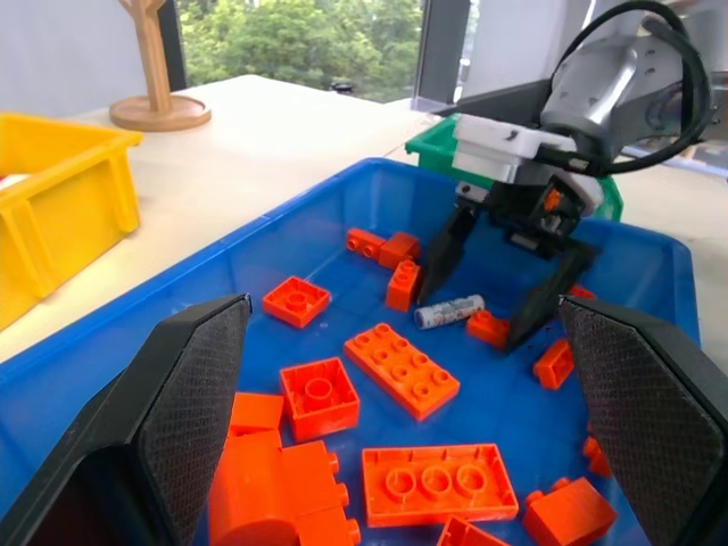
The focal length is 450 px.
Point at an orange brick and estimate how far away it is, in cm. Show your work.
Pixel: (403, 370)
Edge pixels: (363, 332), (442, 404)
Apparent size = sqrt((442 - 363)**2 + (404 - 332)**2) = 107 px
Actual size ~ 5.8 cm
Depth = focal length * actual size / apparent size = 450 * 5.8 / 107 = 24.4 cm
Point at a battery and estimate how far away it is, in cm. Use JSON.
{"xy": [444, 313], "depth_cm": 26.9}
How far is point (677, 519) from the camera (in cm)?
6.3
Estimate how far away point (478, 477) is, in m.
0.186
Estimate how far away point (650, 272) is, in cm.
28.3
